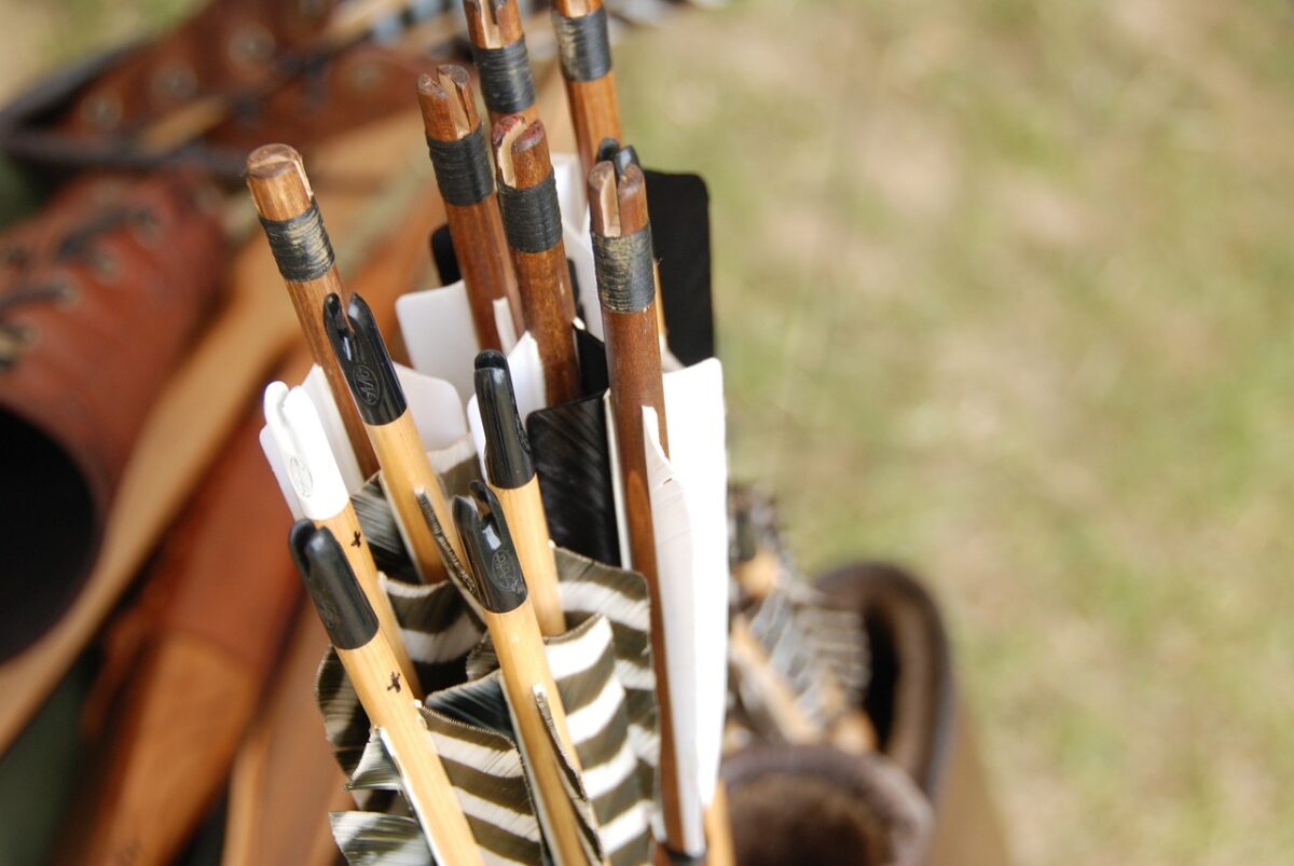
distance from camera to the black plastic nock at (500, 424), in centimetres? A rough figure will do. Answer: 25
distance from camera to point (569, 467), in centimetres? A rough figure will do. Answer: 29
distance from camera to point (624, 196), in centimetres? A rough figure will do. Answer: 25
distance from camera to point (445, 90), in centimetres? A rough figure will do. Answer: 27
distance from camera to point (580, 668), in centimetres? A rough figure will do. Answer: 29
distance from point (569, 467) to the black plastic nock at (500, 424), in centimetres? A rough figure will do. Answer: 4
